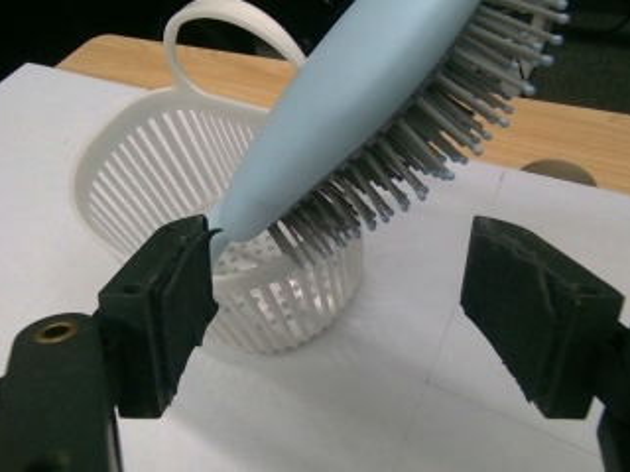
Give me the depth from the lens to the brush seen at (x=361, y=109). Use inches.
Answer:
Maybe 3.5 in.
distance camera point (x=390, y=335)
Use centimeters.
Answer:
Roughly 22.5 cm.
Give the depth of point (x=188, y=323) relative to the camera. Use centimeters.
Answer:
Its depth is about 8.9 cm.
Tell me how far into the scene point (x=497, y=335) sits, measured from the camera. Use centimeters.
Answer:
I'd estimate 9.5 cm.
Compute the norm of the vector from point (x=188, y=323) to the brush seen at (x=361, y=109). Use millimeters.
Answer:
The distance is about 58 mm.
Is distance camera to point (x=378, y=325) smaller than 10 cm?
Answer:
no
